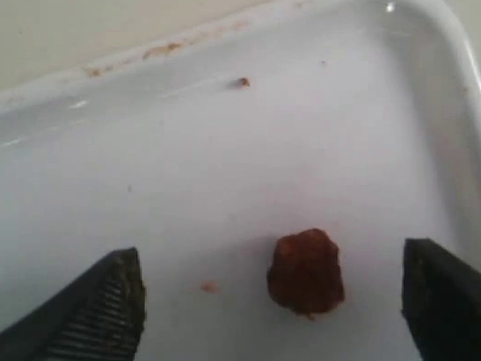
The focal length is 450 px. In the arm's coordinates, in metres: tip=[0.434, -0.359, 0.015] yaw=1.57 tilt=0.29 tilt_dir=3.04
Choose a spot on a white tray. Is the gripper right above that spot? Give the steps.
White tray: pixel (360, 136)
Where the gripper would land: (268, 262)
Error right in the picture: about 0.030 m
Error up in the picture: about 0.037 m
Picture right, in the arm's axes = (cos(yaw), sin(yaw)) = (cos(1.57), sin(1.57)) = (0.001, 1.000)
Picture up, in the arm's axes = (-sin(yaw), cos(yaw)) = (-1.000, 0.001)
Move = error right * picture right + error up * picture up = 0.030 * (0.001, 1.000) + 0.037 * (-1.000, 0.001) = (-0.037, 0.030) m
Target = tip + move = (0.434, -0.359) + (-0.037, 0.030) = (0.397, -0.329) m
Distance to move = sqrt((-0.037)^2 + 0.030^2) = 0.048 m
Lined up (within 0.02 m)? 0.048 >= 0.02, so no
